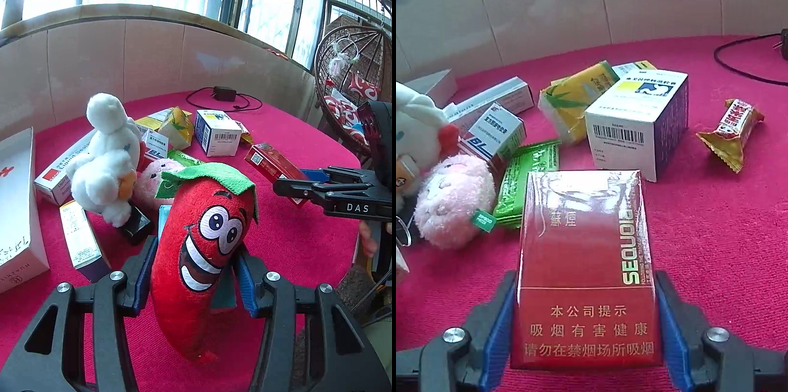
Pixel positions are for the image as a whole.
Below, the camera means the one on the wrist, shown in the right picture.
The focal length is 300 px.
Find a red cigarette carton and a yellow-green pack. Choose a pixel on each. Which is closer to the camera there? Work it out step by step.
Red cigarette carton: at (586, 258), depth ≈ 11.0 cm
Yellow-green pack: at (580, 98), depth ≈ 24.3 cm
Comparison: 11.0 < 24.3
Answer: red cigarette carton
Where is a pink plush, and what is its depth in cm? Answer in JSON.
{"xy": [453, 205], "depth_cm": 17.9}
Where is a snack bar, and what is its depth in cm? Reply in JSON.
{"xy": [732, 127], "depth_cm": 19.8}
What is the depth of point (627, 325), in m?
0.097
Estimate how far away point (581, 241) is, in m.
0.114
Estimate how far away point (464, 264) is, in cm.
18.9
